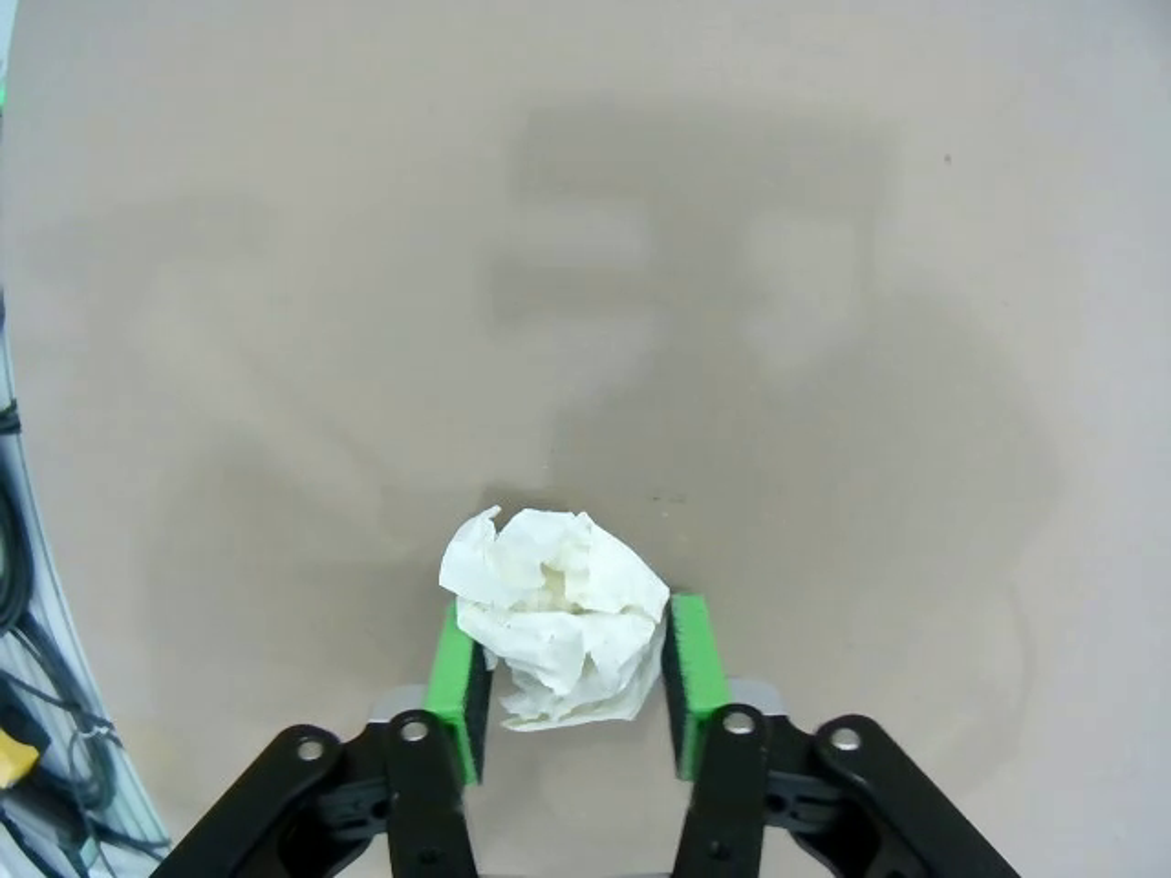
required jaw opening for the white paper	1.6 inches
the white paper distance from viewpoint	5.1 inches
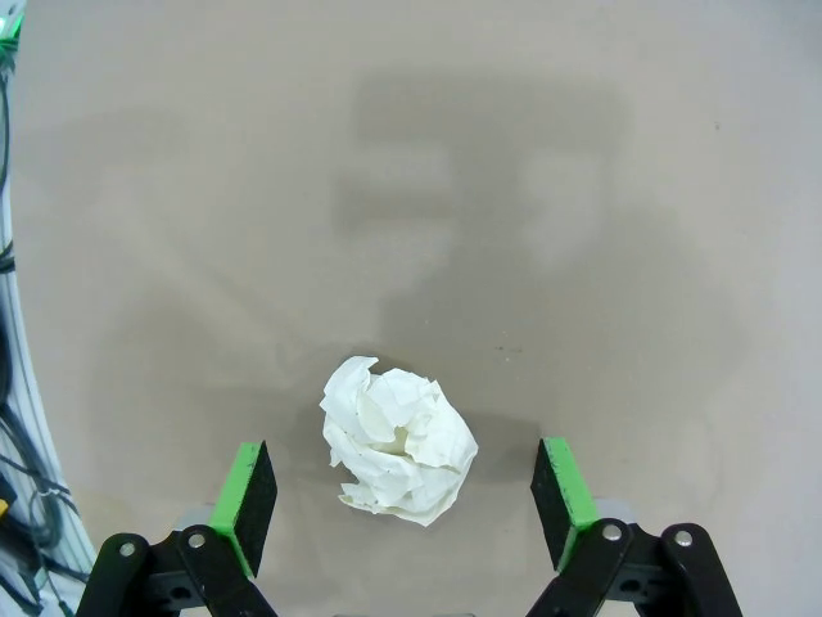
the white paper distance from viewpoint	4.8 inches
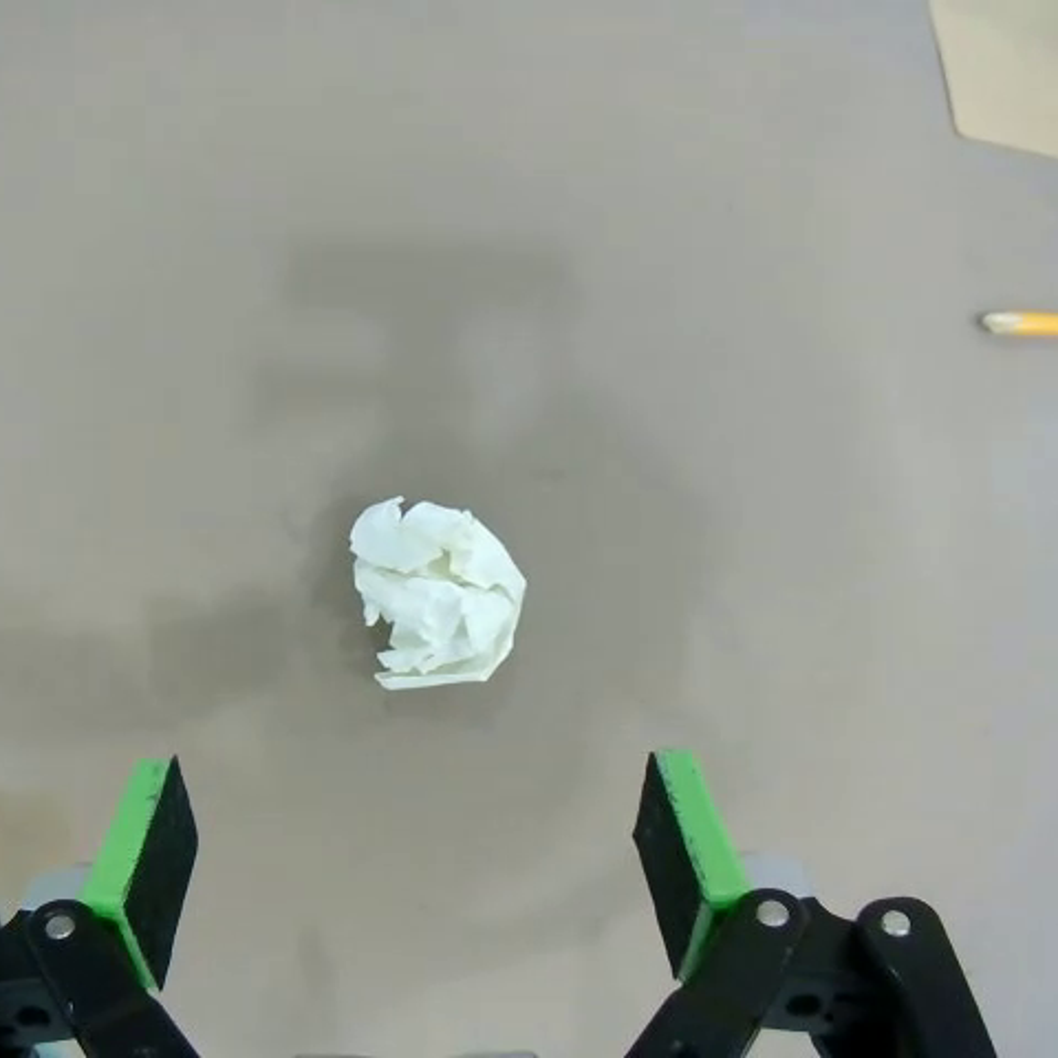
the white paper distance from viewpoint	7.9 inches
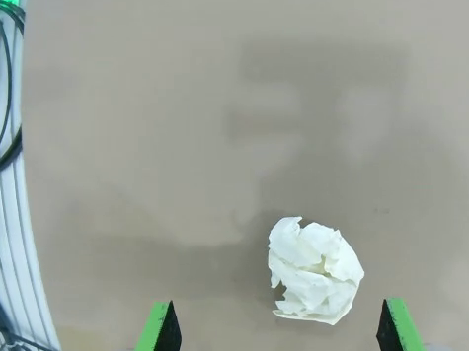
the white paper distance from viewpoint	5.9 inches
